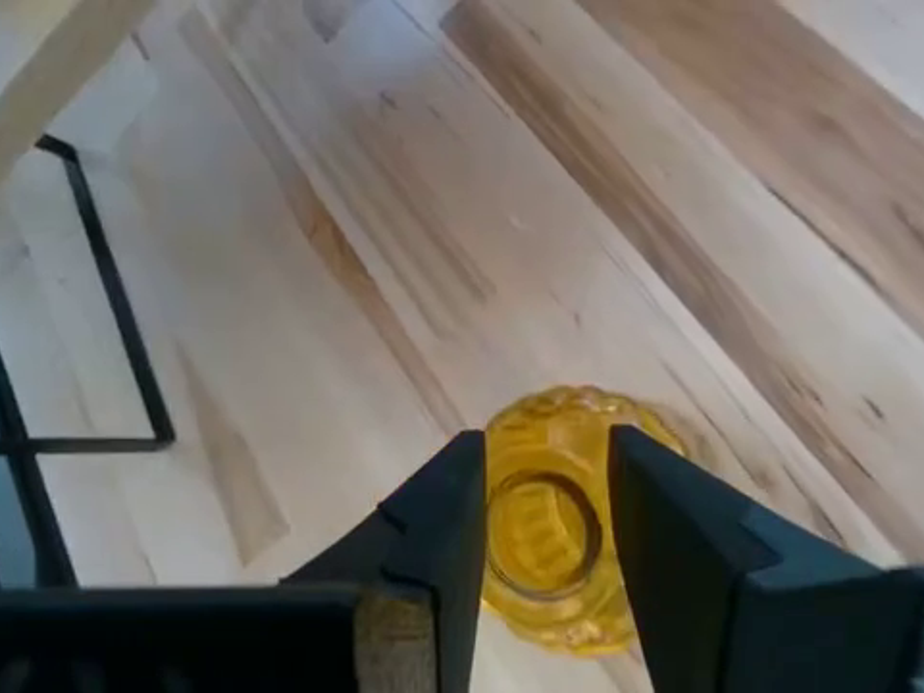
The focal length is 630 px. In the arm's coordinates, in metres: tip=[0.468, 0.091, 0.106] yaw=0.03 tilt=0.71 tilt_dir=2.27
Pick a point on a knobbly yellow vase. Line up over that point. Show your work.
Knobbly yellow vase: at (555, 588)
Where the gripper would land: (577, 455)
Gap right in the image ≈ -0.005 m
Gap up in the image ≈ -0.025 m
Image right, in the arm's axes = (cos(yaw), sin(yaw)) = (cos(0.03), sin(0.03)) = (1.000, 0.030)
Image up, in the arm's axes = (-sin(yaw), cos(yaw)) = (-0.030, 1.000)
Move = gap right × image right + gap up × image up = -0.005 × (1.000, 0.030) + (-0.025) × (-0.030, 1.000) = (-0.004, -0.025) m
Goal = tip + move = (0.468, 0.091) + (-0.004, -0.025) = (0.464, 0.066) m
Length of the move = √((-0.004)² + (-0.025)²) = 0.025 m
Lined up before the move (within 0.02 m)? 0.025 ≥ 0.02, so no
